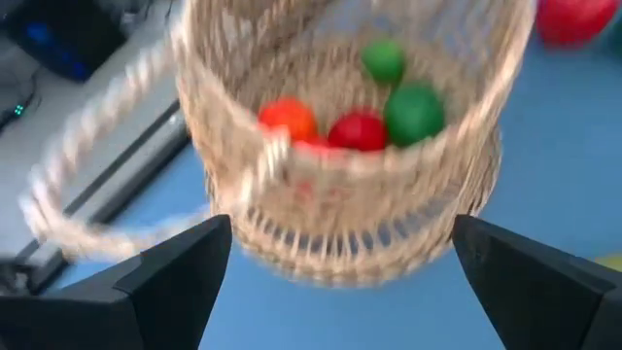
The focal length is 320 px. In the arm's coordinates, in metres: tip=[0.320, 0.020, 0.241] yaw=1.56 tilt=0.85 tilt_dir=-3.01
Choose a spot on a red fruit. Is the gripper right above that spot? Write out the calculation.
Red fruit: at (357, 132)
Where the gripper would land: (364, 309)
Offset right in the image ≈ 0.007 m (as if seen from straight overhead; perspective puts the point's pixel left of the landing spot)
Offset up in the image ≈ 0.166 m
Image right, in the arm's axes = (cos(yaw), sin(yaw)) = (cos(1.56), sin(1.56)) = (0.011, 1.000)
Image up, in the arm's axes = (-sin(yaw), cos(yaw)) = (-1.000, 0.011)
Move = offset right · image right + offset up · image up = 0.007 · (0.011, 1.000) + 0.166 · (-1.000, 0.011) = (-0.166, 0.009) m
New position = tip + move = (0.320, 0.020) + (-0.166, 0.009) = (0.154, 0.029) m
Distance to move = √((-0.166)² + 0.009²) = 0.166 m
Lined up (within 0.02 m)? 0.166 ≥ 0.02, so no
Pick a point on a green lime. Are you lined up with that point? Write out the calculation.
Green lime: at (383, 57)
Where the gripper would land: (364, 309)
Offset right in the image ≈ 0.047 m
Offset up in the image ≈ 0.284 m
Image right, in the arm's axes = (cos(yaw), sin(yaw)) = (cos(1.56), sin(1.56)) = (0.011, 1.000)
Image up, in the arm's axes = (-sin(yaw), cos(yaw)) = (-1.000, 0.011)
Move = offset right · image right + offset up · image up = 0.047 · (0.011, 1.000) + 0.284 · (-1.000, 0.011) = (-0.283, 0.050) m
New position = tip + move = (0.320, 0.020) + (-0.283, 0.050) = (0.037, 0.070) m
Distance to move = √((-0.283)² + 0.050²) = 0.287 m
Lined up (within 0.02 m)? 0.287 ≥ 0.02, so no
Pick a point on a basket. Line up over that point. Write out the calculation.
Basket: at (342, 213)
Where the gripper would land: (364, 309)
Offset right in the image ≈ -0.009 m
Offset up in the image ≈ 0.057 m
Image right, in the arm's axes = (cos(yaw), sin(yaw)) = (cos(1.56), sin(1.56)) = (0.011, 1.000)
Image up, in the arm's axes = (-sin(yaw), cos(yaw)) = (-1.000, 0.011)
Move = offset right · image right + offset up · image up = -0.009 · (0.011, 1.000) + 0.057 · (-1.000, 0.011) = (-0.057, -0.008) m
New position = tip + move = (0.320, 0.020) + (-0.057, -0.008) = (0.263, 0.012) m
Distance to move = √((-0.057)² + (-0.008)²) = 0.058 m
Lined up to begin with (within 0.02 m)? 0.058 ≥ 0.02, so no
